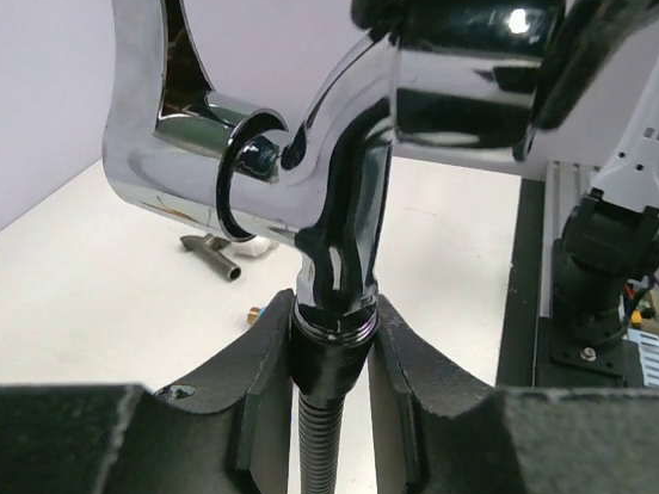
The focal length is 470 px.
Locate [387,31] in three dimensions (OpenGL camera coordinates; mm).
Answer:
(8, 29, -64)

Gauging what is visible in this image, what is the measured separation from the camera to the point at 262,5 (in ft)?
2.499

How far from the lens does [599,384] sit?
1.458ft

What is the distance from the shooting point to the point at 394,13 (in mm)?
62

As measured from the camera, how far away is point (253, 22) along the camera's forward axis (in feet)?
2.573

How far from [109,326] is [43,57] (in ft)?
1.434

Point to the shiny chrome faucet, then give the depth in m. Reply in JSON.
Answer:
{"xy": [349, 195], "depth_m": 0.086}

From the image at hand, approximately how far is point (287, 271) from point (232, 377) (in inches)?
20.09

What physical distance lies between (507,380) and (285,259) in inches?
11.80

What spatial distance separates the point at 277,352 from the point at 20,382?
511 mm

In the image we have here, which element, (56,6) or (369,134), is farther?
(56,6)

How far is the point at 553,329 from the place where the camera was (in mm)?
491

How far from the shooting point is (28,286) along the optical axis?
0.592 metres

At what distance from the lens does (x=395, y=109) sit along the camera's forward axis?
0.219 ft

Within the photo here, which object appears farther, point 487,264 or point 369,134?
point 487,264

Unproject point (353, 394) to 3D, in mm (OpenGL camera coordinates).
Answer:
(24, -144, -456)

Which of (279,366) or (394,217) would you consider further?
(394,217)

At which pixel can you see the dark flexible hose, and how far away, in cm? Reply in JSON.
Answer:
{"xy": [314, 458], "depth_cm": 13.9}

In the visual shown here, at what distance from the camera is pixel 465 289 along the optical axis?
21.87 inches
